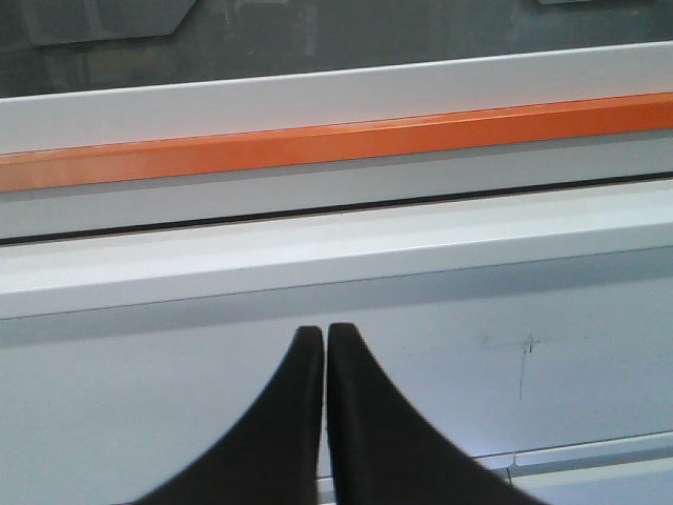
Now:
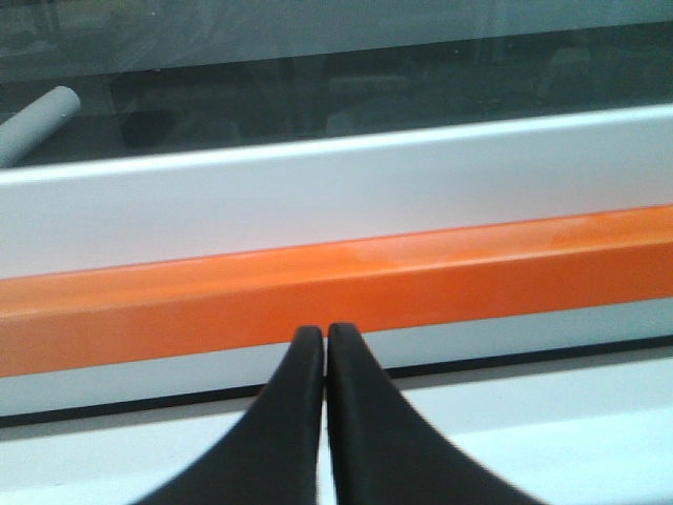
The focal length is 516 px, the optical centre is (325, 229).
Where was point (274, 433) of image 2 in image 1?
on the gripper
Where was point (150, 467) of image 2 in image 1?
[231, 233]
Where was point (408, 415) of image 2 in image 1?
on the gripper
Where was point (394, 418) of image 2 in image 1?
on the gripper
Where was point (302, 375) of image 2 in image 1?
on the gripper
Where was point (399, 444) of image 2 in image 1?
on the gripper
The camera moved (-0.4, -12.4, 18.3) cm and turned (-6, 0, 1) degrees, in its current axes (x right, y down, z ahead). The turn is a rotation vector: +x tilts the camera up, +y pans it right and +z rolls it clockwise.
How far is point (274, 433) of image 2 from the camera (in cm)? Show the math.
Match in image 1: it moves with the camera, so can't triangulate
Depth ≈ 7.4 cm
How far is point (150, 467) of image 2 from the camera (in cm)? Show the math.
Match in image 1: (231, 233)
Lens distortion: small
Corrected for the turn = (231, 233) rotated by (6, 0, -1) degrees = (230, 180)
Shift in y = 180 − 467 = -287 px
Pixels from centre = 180 − 229 = -49 px
Depth = (focal length × move down − pixels from centre × move ahead) ÷ shift = (516 × (-12.4) − (-49) × 18.3) ÷ (-287) = (-6398.4 − (-896.7)) ÷ (-287) = -5501.7 ÷ (-287) = 19.2 cm
